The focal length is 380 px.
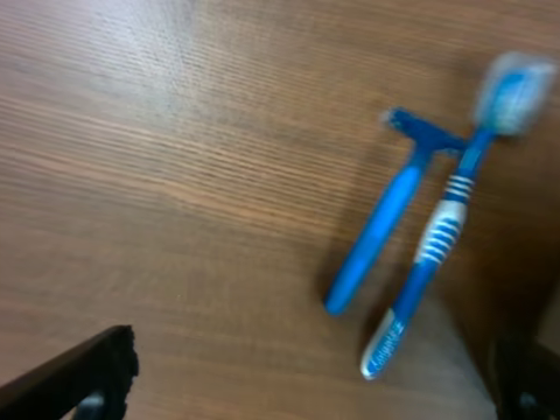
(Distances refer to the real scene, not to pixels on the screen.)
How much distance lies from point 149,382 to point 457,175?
8.42 inches

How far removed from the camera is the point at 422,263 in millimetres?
193

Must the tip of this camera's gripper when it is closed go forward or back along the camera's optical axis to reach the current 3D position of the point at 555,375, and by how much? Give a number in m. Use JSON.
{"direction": "back", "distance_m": 0.030}

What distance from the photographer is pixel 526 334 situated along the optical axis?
21.3cm

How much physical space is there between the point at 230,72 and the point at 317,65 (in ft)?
0.14

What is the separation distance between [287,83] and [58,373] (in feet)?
0.49

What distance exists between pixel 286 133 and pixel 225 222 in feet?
0.19

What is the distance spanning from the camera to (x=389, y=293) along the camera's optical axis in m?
0.21

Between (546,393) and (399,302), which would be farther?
(399,302)

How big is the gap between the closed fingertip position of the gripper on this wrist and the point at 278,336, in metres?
0.13

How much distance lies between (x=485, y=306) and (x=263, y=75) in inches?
7.00

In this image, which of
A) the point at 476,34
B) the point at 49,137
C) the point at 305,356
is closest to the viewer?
the point at 476,34

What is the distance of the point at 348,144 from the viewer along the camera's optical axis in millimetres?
189

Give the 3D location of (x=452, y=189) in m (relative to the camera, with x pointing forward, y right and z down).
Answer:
(0.184, 0.087, -0.010)

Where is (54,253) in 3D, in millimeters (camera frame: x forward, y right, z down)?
(215, -121, 24)

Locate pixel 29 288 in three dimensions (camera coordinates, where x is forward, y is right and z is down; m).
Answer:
(0.222, -0.138, 0.044)

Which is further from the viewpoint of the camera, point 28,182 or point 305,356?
point 305,356

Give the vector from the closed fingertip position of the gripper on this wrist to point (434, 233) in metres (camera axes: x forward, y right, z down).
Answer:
(0.093, 0.071, -0.022)

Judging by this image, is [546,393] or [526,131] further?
[526,131]

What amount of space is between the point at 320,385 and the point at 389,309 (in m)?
0.07

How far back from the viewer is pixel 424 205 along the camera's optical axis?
19.6 cm

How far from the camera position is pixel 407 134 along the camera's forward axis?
18.4 centimetres

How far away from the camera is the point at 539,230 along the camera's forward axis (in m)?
0.20

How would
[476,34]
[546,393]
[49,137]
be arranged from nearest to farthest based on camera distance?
1. [546,393]
2. [476,34]
3. [49,137]

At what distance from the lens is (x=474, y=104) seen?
0.18m

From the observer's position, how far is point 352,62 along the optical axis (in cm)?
17.9

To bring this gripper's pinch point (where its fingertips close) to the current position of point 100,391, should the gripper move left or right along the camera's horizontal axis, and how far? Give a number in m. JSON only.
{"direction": "left", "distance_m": 0.047}
